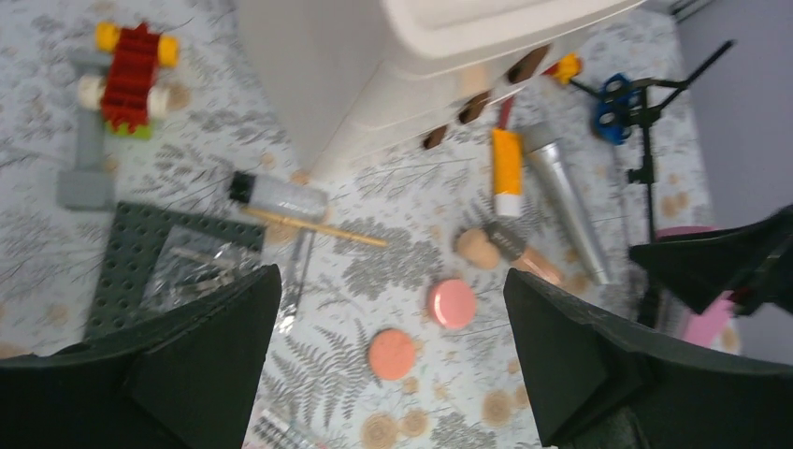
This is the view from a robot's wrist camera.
- Which way — left or right — should the gripper slide to avoid the plastic bag located at (202, 262)?
= right
- Looking at this image, is the pink disc placed to the right or the left of the plastic bag located at (202, 262)?
= right
